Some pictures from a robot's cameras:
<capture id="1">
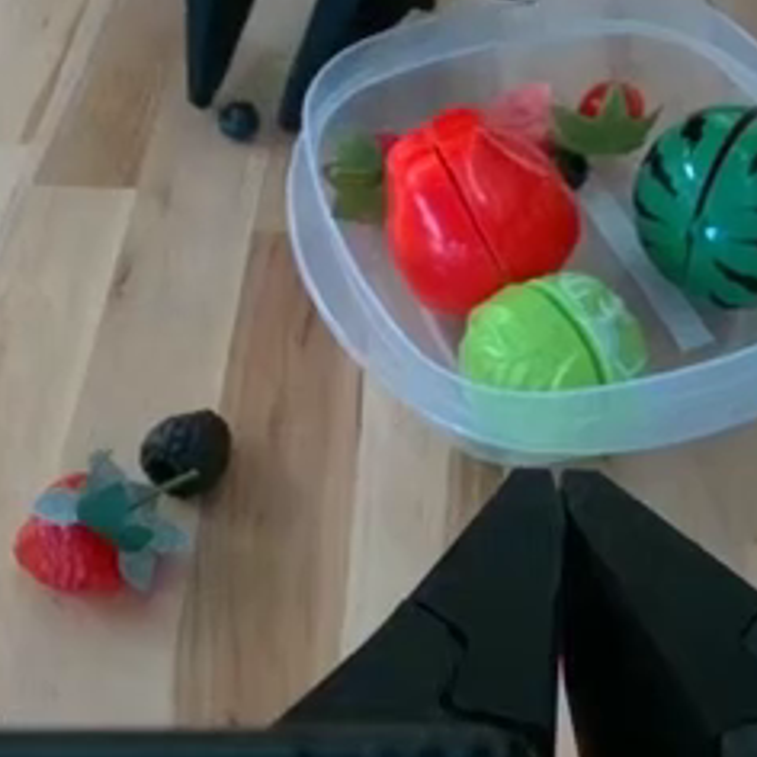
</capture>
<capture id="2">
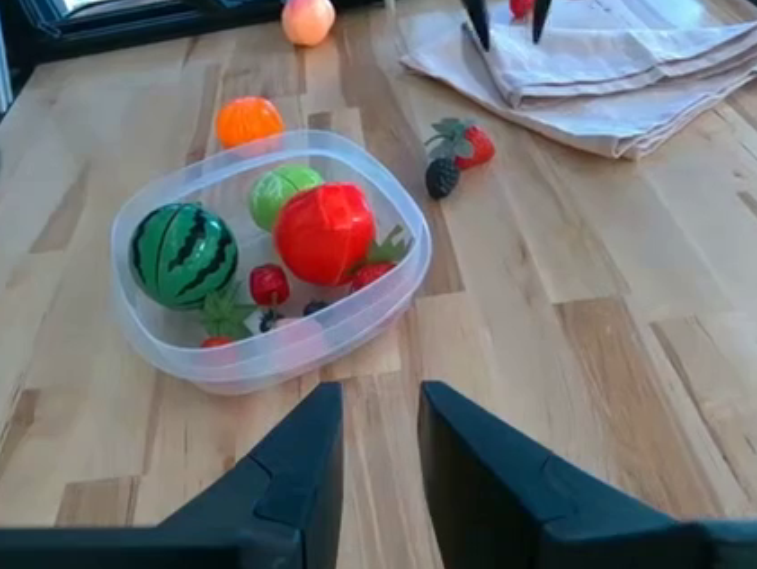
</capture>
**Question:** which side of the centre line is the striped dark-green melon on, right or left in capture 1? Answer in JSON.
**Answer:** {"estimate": "right"}

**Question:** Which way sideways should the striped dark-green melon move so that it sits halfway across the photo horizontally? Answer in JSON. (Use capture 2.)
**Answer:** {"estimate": "right"}

